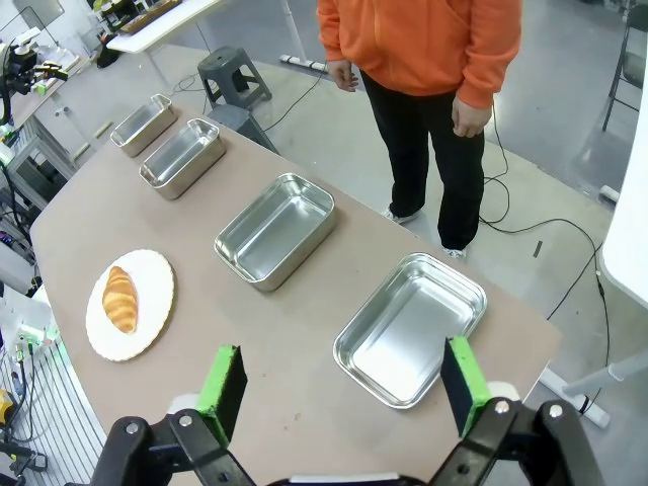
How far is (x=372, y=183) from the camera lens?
177.0 cm

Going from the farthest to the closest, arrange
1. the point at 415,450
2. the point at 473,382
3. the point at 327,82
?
the point at 327,82 > the point at 415,450 > the point at 473,382

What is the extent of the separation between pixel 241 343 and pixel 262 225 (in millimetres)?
209

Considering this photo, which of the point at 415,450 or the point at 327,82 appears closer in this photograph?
the point at 415,450

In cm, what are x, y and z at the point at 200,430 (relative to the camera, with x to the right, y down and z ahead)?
(-3.4, 5.0, 8.9)

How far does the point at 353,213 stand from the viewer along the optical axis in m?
0.600

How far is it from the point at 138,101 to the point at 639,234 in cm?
362.0

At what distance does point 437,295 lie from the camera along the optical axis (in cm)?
49.5

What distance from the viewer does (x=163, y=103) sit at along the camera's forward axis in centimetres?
90.6

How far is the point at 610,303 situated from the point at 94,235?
179.6cm

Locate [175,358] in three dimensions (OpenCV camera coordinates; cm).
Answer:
(-24.2, 17.6, 54.1)

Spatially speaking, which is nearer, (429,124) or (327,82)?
(429,124)

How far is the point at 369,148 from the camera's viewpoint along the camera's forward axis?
6.225 ft

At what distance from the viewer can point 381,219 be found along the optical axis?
1.909ft

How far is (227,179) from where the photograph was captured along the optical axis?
715mm

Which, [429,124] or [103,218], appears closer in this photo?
[103,218]

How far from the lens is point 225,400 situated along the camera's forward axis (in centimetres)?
11.2

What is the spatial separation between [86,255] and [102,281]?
0.131 metres

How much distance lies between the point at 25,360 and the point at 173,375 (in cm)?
69.4

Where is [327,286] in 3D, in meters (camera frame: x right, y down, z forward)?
(0.004, 0.053, 0.547)

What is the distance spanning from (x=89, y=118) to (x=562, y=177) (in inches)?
160.41

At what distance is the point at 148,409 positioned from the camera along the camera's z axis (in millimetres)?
507

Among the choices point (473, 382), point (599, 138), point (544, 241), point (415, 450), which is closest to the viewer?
point (473, 382)
